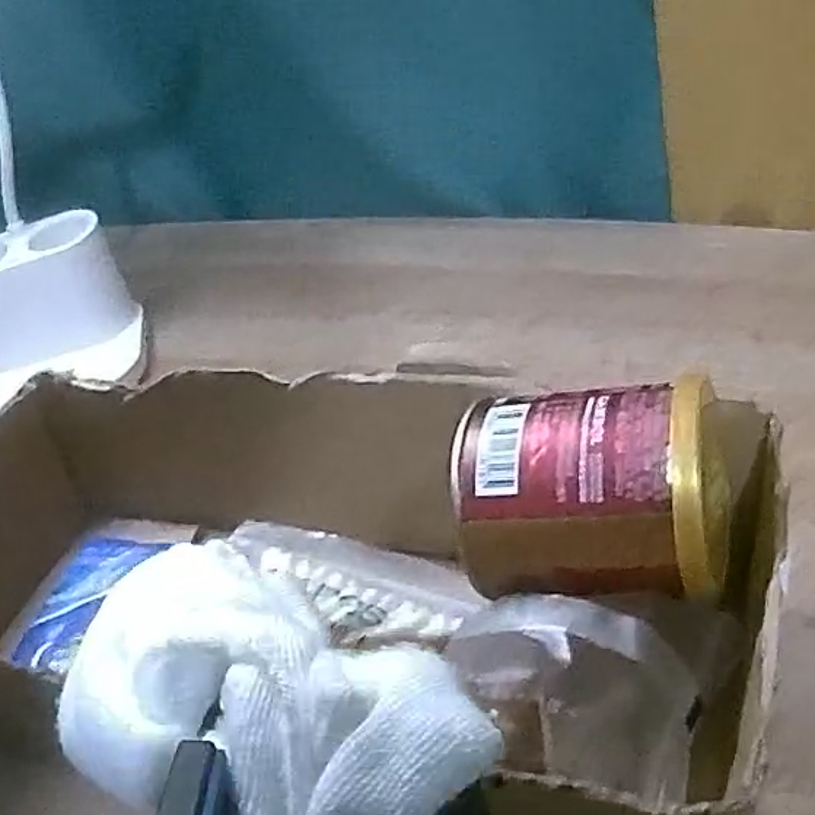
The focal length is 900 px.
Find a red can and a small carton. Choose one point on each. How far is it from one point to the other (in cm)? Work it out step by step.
Red can: pixel (578, 493), depth ≈ 19.8 cm
Small carton: pixel (343, 454), depth ≈ 28.5 cm
Difference in the image plane ≈ 5.3 cm
Depth difference = 28.5 - 19.8 = 8.7 cm
Total distance = sqrt(difference in the image plane^2 + depth difference^2) = sqrt(5.3^2 + 8.7^2) = 10.2 cm
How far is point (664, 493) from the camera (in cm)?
18.6
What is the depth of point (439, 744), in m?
0.106
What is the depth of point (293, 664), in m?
0.121
